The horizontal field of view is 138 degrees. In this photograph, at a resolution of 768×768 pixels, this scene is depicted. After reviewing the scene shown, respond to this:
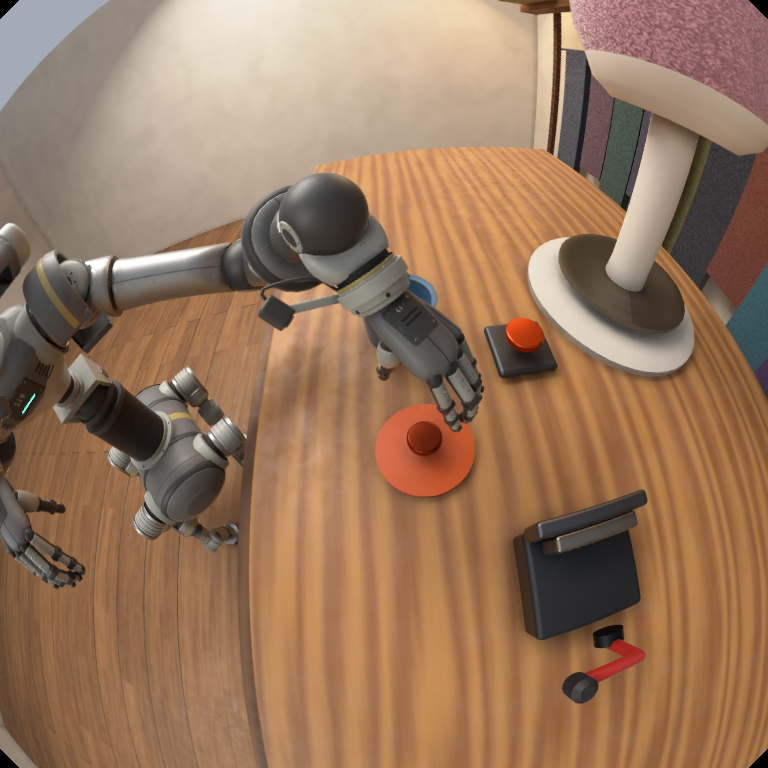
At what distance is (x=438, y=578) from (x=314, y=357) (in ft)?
1.39

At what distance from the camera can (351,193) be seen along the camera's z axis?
20.6 cm

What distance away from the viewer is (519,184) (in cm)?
90.8

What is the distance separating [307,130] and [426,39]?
135.4 centimetres

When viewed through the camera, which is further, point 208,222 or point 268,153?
point 208,222

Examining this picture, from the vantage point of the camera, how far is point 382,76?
70.83 inches

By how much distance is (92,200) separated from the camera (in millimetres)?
2094

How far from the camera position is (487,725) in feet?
0.73

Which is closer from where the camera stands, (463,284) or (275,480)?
(275,480)

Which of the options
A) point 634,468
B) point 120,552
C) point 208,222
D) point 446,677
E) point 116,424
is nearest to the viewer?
point 446,677

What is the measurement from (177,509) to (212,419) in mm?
430

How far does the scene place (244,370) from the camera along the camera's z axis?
5.437ft

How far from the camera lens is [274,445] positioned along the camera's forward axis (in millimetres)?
491

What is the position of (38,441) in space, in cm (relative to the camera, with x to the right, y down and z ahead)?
(-315.9, 52.6, 164.4)

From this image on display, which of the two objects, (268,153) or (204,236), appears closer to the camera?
(268,153)

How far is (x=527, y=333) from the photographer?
48.2cm

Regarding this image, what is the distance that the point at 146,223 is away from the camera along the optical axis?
2.58 metres

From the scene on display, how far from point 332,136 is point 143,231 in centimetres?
239.2

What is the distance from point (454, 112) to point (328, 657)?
11.172ft

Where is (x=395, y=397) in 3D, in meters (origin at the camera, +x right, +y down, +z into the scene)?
(0.018, 0.022, 0.511)

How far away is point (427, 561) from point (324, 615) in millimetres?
158

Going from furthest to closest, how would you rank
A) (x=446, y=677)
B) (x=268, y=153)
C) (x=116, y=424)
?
1. (x=268, y=153)
2. (x=116, y=424)
3. (x=446, y=677)

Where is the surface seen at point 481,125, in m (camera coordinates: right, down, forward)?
(0.909, -2.410, 2.196)
